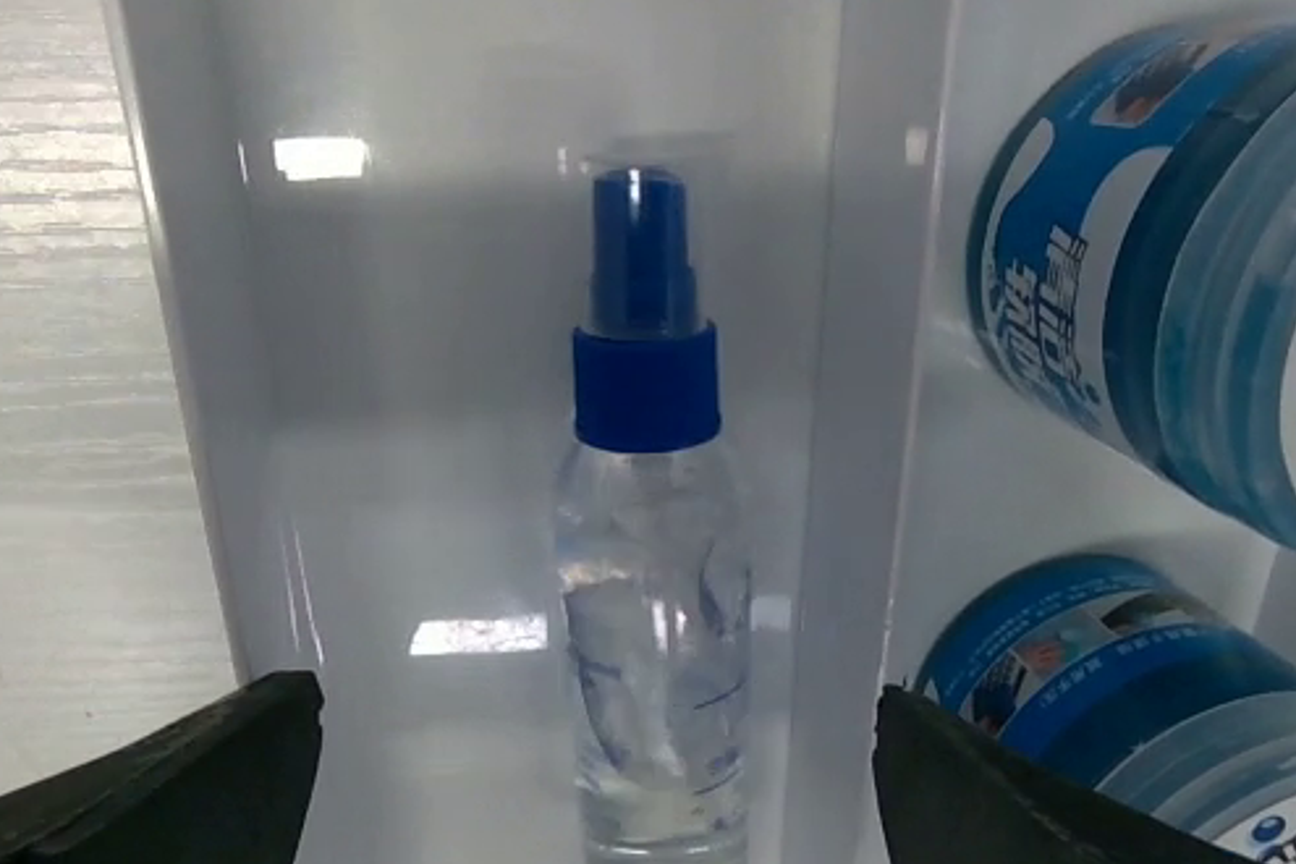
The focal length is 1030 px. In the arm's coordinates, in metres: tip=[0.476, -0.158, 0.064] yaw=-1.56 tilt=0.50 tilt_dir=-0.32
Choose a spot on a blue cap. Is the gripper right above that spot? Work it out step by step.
Blue cap: at (645, 354)
Where the gripper would land: (565, 611)
Offset right in the picture ≈ 0.012 m
Offset up in the picture ≈ 0.046 m
Picture right, in the arm's axes = (cos(yaw), sin(yaw)) = (cos(-1.56), sin(-1.56)) = (0.011, -1.000)
Picture up, in the arm's axes = (-sin(yaw), cos(yaw)) = (1.000, 0.011)
Move = offset right * picture right + offset up * picture up = 0.012 * (0.011, -1.000) + 0.046 * (1.000, 0.011) = (0.046, -0.011) m
New position = tip + move = (0.476, -0.158) + (0.046, -0.011) = (0.522, -0.169) m
Length of the move = sqrt(0.046^2 + (-0.011)^2) = 0.047 m
Lined up (within 0.02 m)? 0.047 >= 0.02, so no
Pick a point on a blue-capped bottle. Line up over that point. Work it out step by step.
Blue-capped bottle: at (650, 551)
Where the gripper would land: (565, 611)
Offset right in the picture ≈ 0.014 m
Offset up in the picture ≈ 0.013 m
Picture right, in the arm's axes = (cos(yaw), sin(yaw)) = (cos(-1.56), sin(-1.56)) = (0.011, -1.000)
Picture up, in the arm's axes = (-sin(yaw), cos(yaw)) = (1.000, 0.011)
Move = offset right * picture right + offset up * picture up = 0.014 * (0.011, -1.000) + 0.013 * (1.000, 0.011) = (0.013, -0.014) m
New position = tip + move = (0.476, -0.158) + (0.013, -0.014) = (0.489, -0.172) m
Length of the move = sqrt(0.013^2 + (-0.014)^2) = 0.019 m
Lined up already (within 0.02 m)? 0.019 < 0.02, so yes
